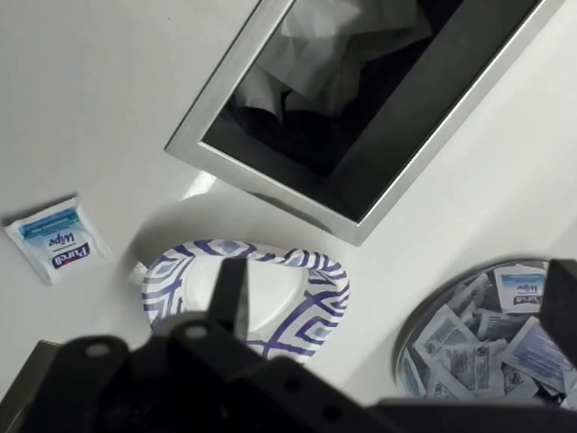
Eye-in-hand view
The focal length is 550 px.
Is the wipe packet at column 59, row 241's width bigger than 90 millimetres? No.
